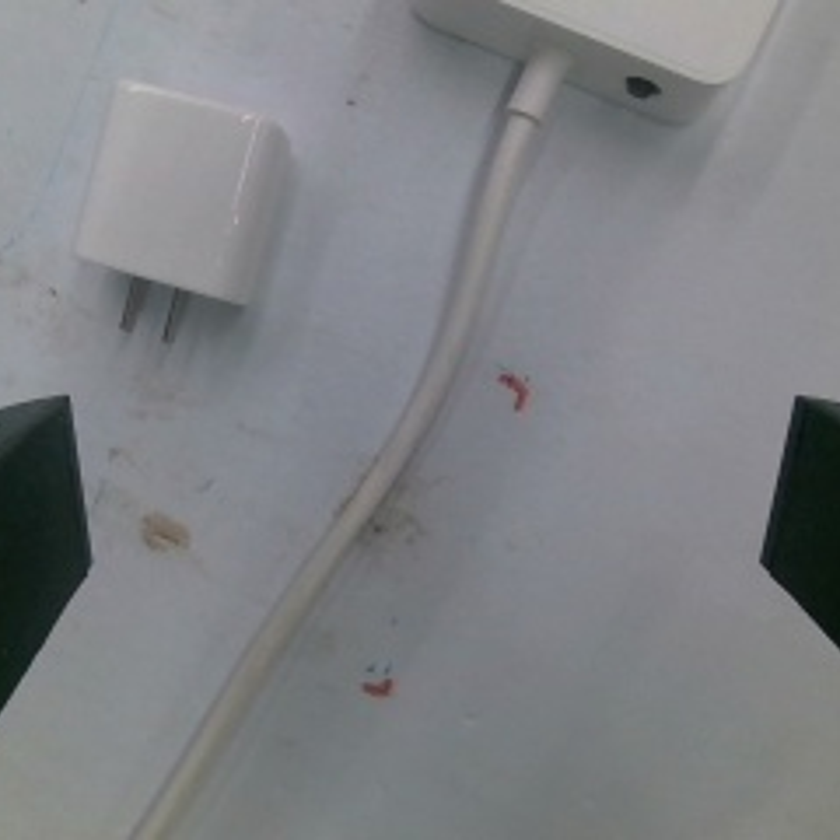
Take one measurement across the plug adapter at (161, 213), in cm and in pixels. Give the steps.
Actual size ≈ 4.9 cm
Endpoints: (90, 195), (270, 242)
Size in the image = √((270 − 90)² + (242 − 195)²) = 186 px
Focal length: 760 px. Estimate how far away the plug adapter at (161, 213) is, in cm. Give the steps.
Distance = focal length × actual size / size in the image = 760 × 4.9 / 186 = 20.0 cm
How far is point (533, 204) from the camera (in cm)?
20.6
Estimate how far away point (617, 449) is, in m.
0.208
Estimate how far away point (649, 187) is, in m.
0.202
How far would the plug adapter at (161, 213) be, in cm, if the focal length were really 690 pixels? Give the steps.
Distance = focal length × actual size / size in the image = 690 × 4.9 / 186 = 18.2 cm
